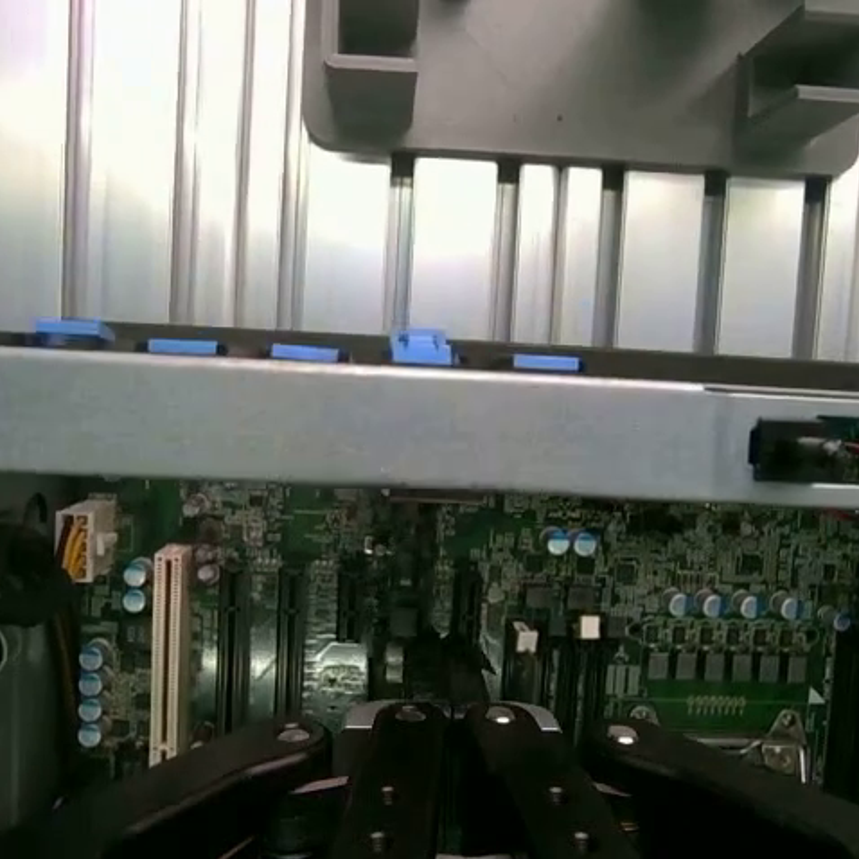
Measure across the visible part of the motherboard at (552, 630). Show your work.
Actual span ≈ 27.5 cm
Endpoints: (81, 627), (839, 633)
Span in the image = √((839 − 81)² + (633 − 627)²) = 758 px
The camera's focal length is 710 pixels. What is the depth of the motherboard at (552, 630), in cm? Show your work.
Distance = focal length × actual span ÷ span in the image = 710 × 27.5 ÷ 758 = 25.8 cm
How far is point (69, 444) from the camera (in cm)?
9.5
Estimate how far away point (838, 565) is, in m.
0.26
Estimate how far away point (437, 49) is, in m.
0.25
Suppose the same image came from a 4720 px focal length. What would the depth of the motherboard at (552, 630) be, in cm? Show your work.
Distance = focal length × actual span ÷ span in the image = 4720 × 27.5 ÷ 758 = 171.2 cm
